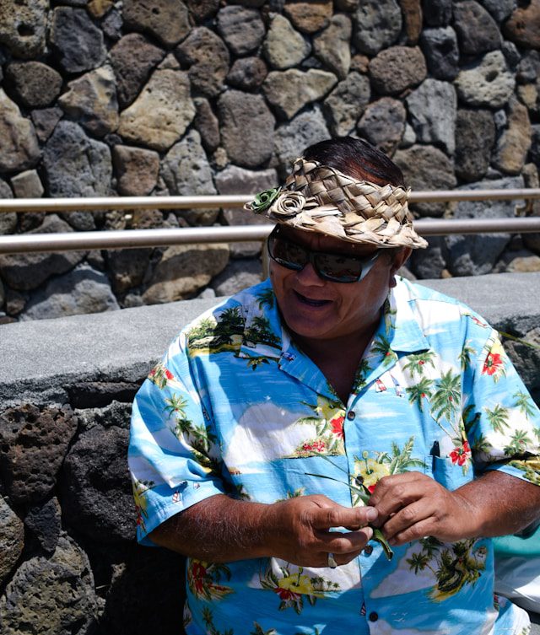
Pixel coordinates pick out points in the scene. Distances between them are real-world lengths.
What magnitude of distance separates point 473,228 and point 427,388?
70.1 inches

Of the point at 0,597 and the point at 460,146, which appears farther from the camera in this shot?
the point at 460,146

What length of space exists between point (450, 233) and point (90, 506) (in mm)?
1907

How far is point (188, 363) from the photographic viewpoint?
5.12 feet

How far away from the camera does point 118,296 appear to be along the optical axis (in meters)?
4.53

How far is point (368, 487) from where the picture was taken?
1497mm

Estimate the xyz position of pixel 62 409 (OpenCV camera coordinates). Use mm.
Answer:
(-493, 219, 1821)

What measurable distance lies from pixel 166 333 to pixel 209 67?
9.32 feet

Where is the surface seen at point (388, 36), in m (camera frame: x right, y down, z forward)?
(0.79, -1.87, 5.11)

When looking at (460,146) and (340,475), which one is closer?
(340,475)

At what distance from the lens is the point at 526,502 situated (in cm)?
150

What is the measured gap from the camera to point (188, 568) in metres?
1.64

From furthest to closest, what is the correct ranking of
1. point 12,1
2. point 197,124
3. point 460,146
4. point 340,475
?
point 460,146, point 197,124, point 12,1, point 340,475

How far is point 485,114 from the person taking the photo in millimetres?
5574

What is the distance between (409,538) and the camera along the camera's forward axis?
133cm

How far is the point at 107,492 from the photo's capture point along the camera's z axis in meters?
1.87

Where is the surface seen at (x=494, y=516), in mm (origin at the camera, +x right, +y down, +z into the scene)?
(429, 380, 1461)

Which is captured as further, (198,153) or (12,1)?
(198,153)

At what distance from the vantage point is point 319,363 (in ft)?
5.34

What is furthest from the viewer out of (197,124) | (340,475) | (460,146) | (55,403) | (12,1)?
(460,146)

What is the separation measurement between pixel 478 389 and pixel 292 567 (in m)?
0.52

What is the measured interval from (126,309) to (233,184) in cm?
239

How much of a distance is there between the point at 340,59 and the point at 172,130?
4.20 ft
